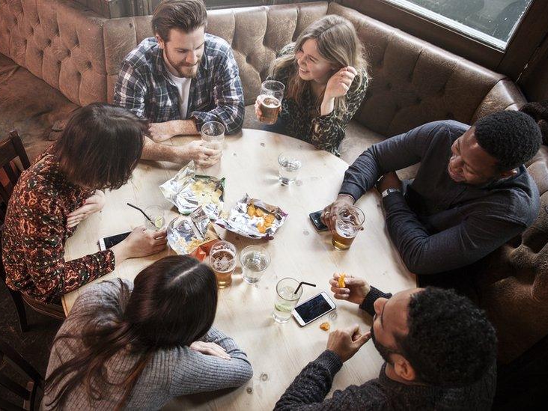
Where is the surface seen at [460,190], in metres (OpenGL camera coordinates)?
(0.84, 0.07, -1.80)

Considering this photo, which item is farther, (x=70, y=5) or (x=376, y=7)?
(x=376, y=7)

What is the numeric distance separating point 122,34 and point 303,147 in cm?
135

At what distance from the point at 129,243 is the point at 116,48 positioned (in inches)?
59.7

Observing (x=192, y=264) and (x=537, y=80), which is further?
(x=537, y=80)

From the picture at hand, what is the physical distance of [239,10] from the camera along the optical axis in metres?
2.75

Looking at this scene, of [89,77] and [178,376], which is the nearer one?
[178,376]

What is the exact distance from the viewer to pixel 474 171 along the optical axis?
162 centimetres

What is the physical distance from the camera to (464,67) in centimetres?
259

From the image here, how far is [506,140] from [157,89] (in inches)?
69.1

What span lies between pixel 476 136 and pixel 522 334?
0.94 metres

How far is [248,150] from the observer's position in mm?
2104

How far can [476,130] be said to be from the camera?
1.56 meters

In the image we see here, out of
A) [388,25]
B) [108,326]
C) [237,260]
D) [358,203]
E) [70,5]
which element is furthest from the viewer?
[388,25]

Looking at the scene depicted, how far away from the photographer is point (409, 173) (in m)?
2.77

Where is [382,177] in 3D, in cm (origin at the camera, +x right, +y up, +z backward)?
(57, 14, -207)

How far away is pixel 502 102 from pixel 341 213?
1.38 metres

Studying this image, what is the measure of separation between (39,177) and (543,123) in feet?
7.78

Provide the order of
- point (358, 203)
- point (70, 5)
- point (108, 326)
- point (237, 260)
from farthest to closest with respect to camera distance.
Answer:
point (70, 5) > point (358, 203) > point (237, 260) > point (108, 326)

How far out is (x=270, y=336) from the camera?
4.57 feet

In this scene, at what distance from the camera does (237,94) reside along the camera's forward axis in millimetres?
2372

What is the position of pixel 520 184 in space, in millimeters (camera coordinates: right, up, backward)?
(1011, 86, -1648)

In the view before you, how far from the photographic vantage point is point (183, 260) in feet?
3.76
